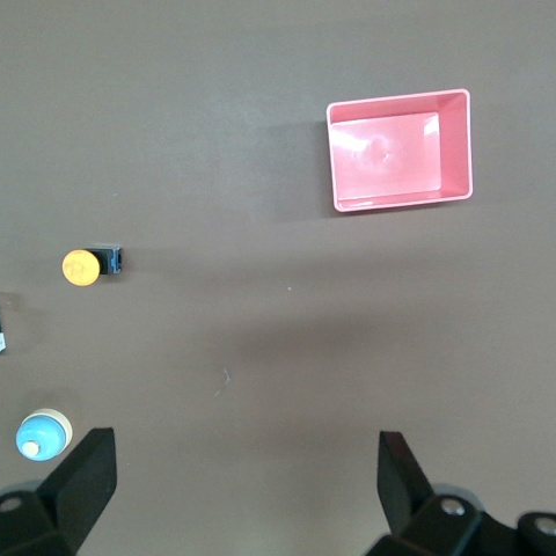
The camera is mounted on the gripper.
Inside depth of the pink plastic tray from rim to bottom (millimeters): 65
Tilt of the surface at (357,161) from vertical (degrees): 89
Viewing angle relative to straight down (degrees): 11
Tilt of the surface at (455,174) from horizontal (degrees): 86
